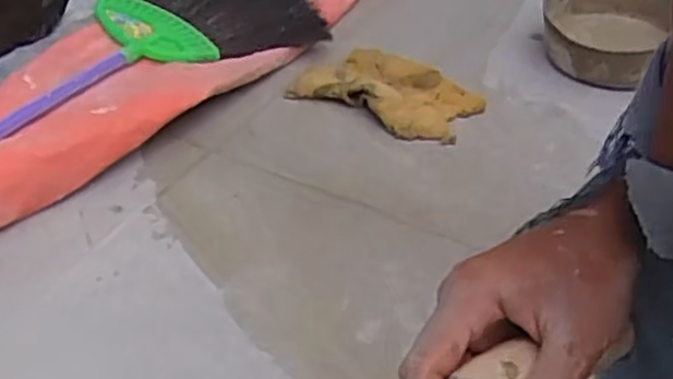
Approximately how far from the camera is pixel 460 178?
855 millimetres

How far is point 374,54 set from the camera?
102.5cm

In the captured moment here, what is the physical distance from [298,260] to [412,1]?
1.835 feet

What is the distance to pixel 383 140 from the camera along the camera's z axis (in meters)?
0.91

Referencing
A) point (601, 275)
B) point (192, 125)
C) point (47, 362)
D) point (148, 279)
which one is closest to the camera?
point (601, 275)

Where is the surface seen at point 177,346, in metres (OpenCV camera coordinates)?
(-0.136, 0.134, 0.691)

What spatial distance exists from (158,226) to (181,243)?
3.4 centimetres

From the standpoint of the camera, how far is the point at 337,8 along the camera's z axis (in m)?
1.12

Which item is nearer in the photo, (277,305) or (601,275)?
(601,275)

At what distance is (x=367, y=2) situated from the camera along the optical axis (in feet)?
3.77

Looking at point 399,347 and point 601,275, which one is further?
point 399,347

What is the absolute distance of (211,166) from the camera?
868mm

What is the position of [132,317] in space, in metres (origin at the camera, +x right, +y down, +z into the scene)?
(-0.178, 0.111, 0.709)

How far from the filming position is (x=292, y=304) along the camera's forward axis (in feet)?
2.36

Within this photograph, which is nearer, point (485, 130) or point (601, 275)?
point (601, 275)

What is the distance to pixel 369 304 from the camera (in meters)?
0.72

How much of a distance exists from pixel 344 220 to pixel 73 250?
0.26 meters

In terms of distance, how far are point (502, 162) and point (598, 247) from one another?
52.5 centimetres

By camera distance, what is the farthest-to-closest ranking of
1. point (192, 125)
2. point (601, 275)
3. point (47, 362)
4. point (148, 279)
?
point (192, 125) → point (148, 279) → point (47, 362) → point (601, 275)

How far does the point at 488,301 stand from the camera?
34.5cm

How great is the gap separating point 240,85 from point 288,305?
0.33m

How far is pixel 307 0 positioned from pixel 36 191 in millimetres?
447

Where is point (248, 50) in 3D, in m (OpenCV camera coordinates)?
(-0.110, -0.174, 1.010)
